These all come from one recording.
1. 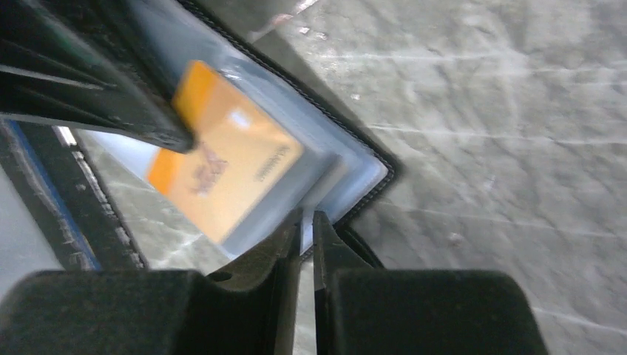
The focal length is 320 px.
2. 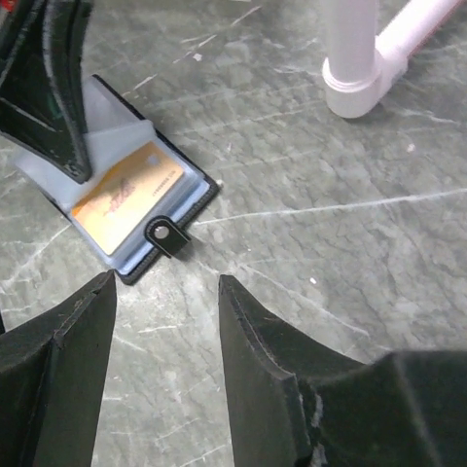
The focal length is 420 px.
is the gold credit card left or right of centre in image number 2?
left
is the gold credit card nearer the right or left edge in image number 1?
left
